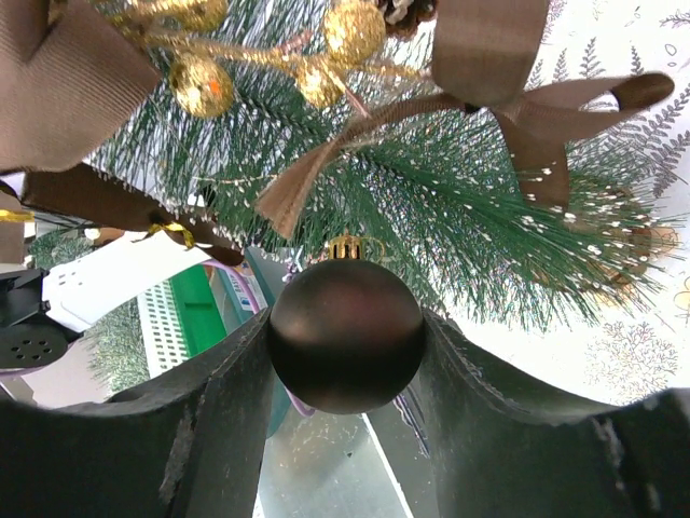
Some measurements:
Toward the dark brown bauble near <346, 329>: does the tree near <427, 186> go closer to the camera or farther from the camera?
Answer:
closer
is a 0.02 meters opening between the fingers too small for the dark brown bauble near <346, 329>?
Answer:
yep
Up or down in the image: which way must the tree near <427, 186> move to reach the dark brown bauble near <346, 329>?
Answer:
down
